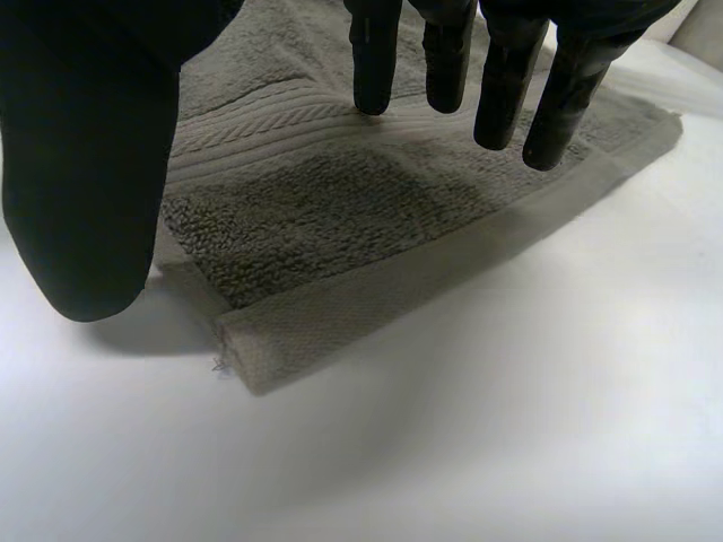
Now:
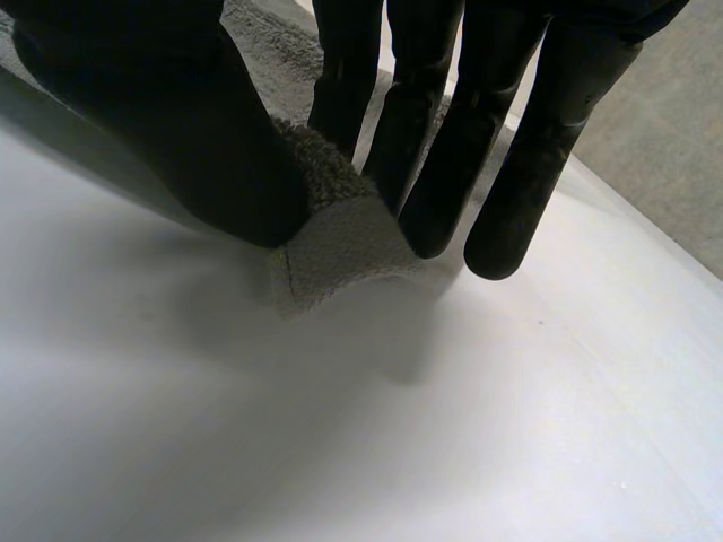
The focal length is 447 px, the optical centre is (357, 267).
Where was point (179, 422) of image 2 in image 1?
[469, 346]
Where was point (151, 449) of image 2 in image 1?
[461, 362]
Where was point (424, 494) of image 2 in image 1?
[640, 389]
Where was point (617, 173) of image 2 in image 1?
out of view
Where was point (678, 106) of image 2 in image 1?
out of view
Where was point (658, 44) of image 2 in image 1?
out of view
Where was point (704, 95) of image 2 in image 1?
out of view
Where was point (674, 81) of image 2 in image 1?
out of view
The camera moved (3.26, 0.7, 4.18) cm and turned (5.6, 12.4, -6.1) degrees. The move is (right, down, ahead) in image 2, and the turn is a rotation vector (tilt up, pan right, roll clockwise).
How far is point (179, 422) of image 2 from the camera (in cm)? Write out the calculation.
Match in image 1: (469, 346)
Lens distortion: small
With the camera's turn undone = (469, 346) rotated by (-5.6, -12.4, 6.1) degrees = (360, 396)
Disparity in x = 360 − 179 = 181 px
Pixels from centre = 360 − 357 = 3 px
Depth = (focal length × move right − pixels from centre × move ahead) / disparity = (447 × 3.26 − 3 × 4.18) / 181 = (1457.22 − 12.54) / 181 = 1444.68 / 181 = 8.0 cm
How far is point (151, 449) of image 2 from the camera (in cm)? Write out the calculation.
Match in image 1: (461, 362)
Lens distortion: small
With the camera's turn undone = (461, 362) rotated by (-5.6, -12.4, 6.1) degrees = (351, 411)
Disparity in x = 351 − 151 = 200 px
Pixels from centre = 351 − 357 = -6 px
Depth = (focal length × move right − pixels from centre × move ahead) / disparity = (447 × 3.26 − (-6) × 4.18) / 200 = (1457.22 − (-25.08)) / 200 = 1482.3 / 200 = 7.4 cm
